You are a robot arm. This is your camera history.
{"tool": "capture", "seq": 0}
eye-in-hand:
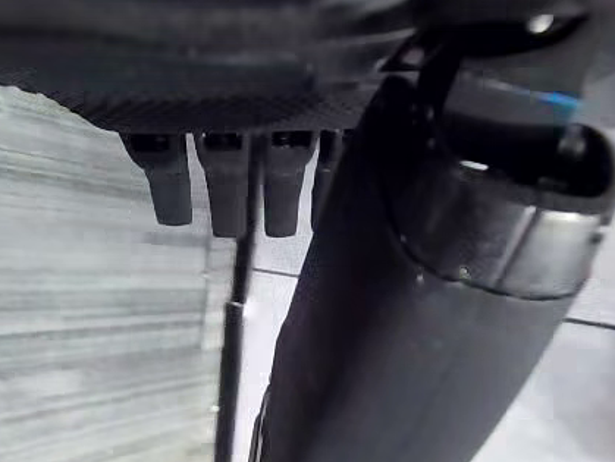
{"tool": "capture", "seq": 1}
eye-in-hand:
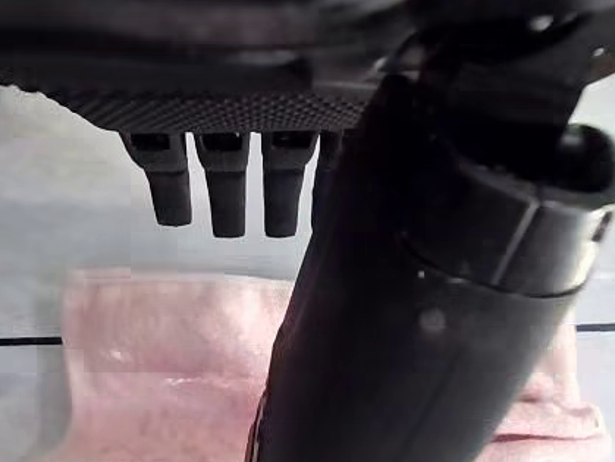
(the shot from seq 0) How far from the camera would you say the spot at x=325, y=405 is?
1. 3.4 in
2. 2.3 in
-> 2
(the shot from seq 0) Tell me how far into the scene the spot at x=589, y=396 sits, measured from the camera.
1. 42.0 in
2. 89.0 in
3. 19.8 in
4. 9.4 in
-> 3
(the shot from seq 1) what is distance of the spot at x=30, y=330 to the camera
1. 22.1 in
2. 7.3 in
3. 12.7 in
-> 3
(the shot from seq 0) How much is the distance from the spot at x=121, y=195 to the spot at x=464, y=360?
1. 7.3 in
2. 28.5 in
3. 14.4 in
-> 2
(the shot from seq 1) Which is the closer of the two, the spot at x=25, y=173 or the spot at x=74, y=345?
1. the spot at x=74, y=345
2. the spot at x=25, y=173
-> 1
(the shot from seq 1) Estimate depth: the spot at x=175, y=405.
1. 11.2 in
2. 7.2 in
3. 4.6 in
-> 1
